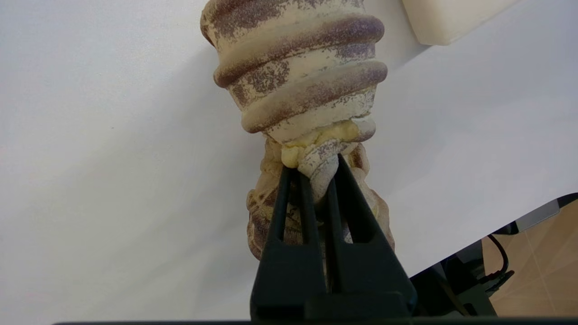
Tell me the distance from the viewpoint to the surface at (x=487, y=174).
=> Roughly 0.209 m.
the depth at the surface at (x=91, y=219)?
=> About 0.188 m from the camera.
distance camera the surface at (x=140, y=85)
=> It's roughly 0.158 m from the lens.
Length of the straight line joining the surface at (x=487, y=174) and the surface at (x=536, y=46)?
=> They're about 0.086 m apart.
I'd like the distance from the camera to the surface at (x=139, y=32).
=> Roughly 0.147 m from the viewpoint.
